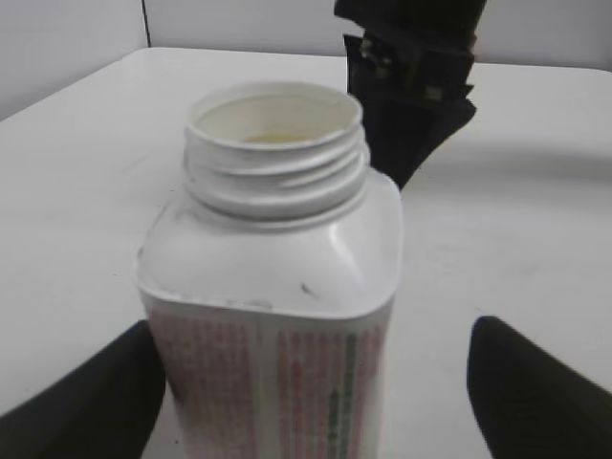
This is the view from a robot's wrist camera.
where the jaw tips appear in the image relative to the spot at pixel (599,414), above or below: above
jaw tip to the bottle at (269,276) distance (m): 0.04
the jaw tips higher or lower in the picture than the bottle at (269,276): lower
